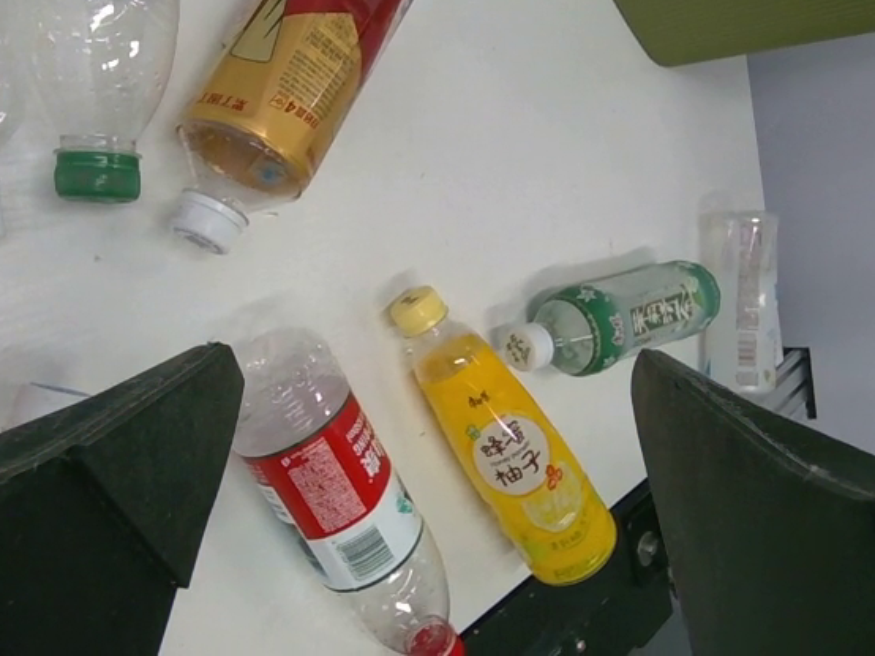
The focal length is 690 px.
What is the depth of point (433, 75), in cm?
44.5
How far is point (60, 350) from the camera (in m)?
0.301
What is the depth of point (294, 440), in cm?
31.3
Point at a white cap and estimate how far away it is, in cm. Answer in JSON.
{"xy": [210, 222], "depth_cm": 30.1}
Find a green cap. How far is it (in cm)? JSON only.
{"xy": [93, 173], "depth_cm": 27.2}
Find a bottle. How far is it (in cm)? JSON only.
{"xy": [517, 459], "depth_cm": 41.4}
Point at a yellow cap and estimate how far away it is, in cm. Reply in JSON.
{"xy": [419, 309], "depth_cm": 39.6}
